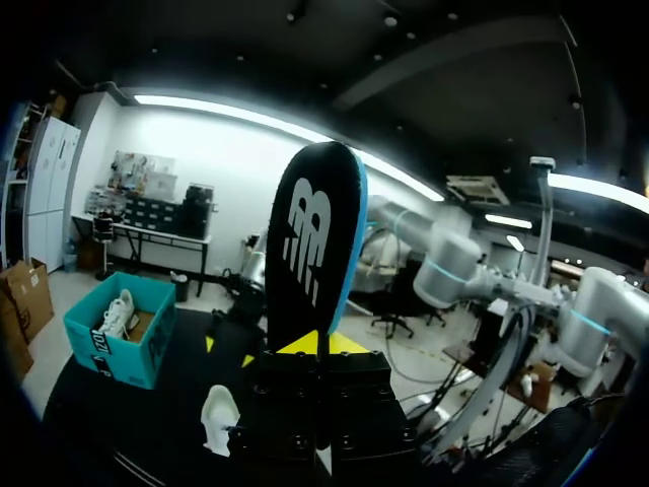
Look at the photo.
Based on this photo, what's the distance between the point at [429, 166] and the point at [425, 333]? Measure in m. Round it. about 3.2 m
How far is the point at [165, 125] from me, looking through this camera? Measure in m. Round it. about 2.1 m
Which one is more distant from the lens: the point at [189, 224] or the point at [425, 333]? the point at [425, 333]
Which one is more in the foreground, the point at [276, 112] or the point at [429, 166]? the point at [276, 112]
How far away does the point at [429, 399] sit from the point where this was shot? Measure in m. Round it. about 1.5 m
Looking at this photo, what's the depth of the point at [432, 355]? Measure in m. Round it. about 2.3 m
